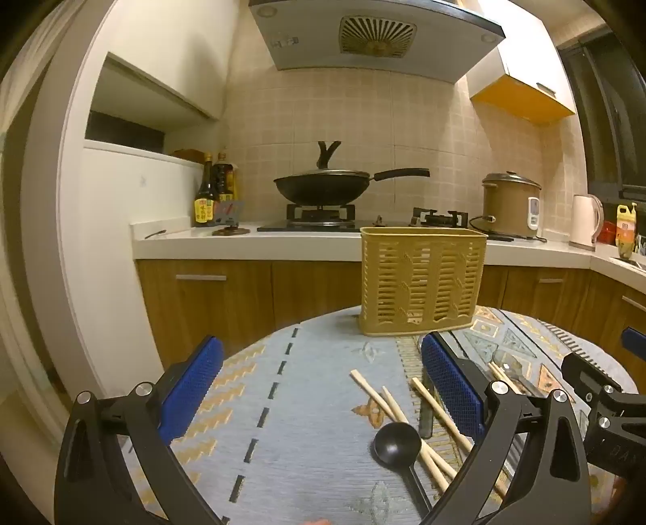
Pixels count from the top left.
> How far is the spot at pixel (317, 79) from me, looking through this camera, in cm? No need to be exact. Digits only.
91
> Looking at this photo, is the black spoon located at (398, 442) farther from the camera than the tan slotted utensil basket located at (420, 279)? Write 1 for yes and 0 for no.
0
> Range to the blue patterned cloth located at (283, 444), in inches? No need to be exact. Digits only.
7
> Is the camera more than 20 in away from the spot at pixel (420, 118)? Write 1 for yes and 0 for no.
1
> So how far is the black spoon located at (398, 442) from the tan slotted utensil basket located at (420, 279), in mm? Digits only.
214
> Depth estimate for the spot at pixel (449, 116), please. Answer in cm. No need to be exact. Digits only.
93
